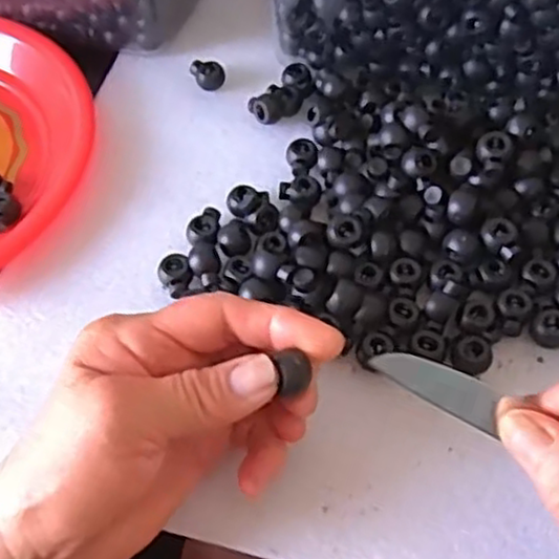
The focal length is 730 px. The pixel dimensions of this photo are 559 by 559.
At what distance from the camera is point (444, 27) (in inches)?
15.75

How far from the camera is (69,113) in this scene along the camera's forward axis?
0.41m

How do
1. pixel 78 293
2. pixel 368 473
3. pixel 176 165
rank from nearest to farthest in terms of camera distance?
pixel 368 473 → pixel 78 293 → pixel 176 165

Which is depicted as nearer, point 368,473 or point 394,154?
point 368,473

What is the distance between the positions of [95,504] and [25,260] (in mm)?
159

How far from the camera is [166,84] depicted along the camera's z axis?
17.44 inches

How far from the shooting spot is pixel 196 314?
0.930 ft

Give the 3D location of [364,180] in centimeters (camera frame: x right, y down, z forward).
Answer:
(4.4, -5.2, 38.8)

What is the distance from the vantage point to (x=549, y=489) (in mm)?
252

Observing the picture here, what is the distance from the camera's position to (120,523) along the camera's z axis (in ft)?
0.89

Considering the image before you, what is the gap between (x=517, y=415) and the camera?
0.26 meters

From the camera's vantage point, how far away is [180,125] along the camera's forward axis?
42.7cm

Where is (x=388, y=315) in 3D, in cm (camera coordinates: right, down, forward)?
(5.0, 1.6, 34.6)

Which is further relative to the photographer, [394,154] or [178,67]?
[178,67]

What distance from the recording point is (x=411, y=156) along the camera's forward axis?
1.244 feet

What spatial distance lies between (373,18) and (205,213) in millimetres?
145

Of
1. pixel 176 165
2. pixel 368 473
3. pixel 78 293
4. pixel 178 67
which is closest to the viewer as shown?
pixel 368 473

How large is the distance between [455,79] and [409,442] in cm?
21.6

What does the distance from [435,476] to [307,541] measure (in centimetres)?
6.1

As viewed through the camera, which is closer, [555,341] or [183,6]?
[555,341]

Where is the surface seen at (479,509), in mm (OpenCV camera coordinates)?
(81, 93, 311)

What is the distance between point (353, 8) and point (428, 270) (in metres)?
0.15

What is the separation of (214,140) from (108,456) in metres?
0.22
